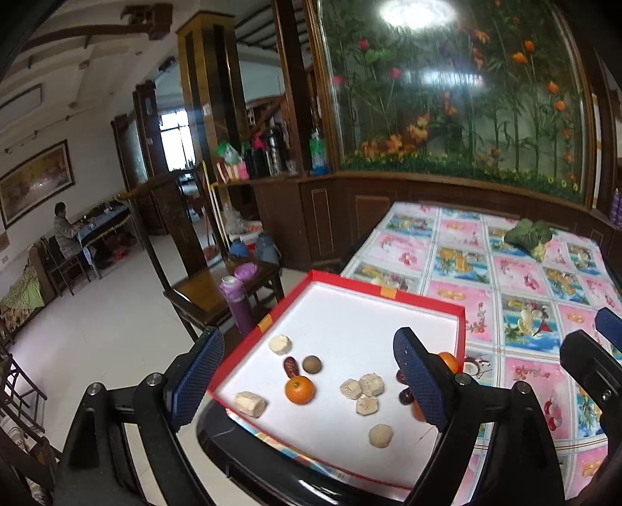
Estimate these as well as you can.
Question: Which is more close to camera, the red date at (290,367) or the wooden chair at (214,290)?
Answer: The red date, by the look of it.

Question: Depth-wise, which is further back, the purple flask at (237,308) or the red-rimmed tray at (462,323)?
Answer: The purple flask.

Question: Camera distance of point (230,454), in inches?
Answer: Somewhere near 7.4in.

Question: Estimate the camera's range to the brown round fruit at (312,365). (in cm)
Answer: About 26.1cm from the camera.

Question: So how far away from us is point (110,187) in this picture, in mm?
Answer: Its depth is about 3272mm.

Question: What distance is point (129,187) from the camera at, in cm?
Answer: Looks like 356.6cm.

